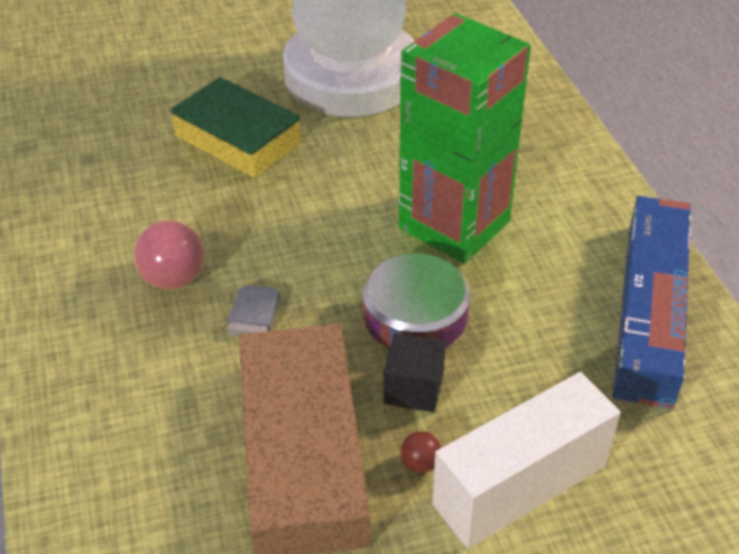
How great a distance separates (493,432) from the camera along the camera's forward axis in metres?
0.662

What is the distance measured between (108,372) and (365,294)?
8.15 inches

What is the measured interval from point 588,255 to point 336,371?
26.7 cm

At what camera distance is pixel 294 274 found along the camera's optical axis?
0.856m

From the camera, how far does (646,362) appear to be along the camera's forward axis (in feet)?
2.406

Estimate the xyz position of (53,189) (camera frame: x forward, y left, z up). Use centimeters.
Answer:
(93.5, 28.9, 8.0)

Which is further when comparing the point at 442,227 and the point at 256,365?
the point at 442,227

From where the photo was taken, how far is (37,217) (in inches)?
35.79

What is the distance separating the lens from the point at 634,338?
750 mm

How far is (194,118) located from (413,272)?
0.287 meters

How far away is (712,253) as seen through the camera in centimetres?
178.3

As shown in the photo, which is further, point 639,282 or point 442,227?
point 442,227

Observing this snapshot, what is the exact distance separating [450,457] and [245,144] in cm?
39.9

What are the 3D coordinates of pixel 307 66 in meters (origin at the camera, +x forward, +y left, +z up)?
(1.008, 0.061, 0.208)

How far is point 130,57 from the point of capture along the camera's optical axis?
1084 mm

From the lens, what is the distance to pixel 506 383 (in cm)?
77.1
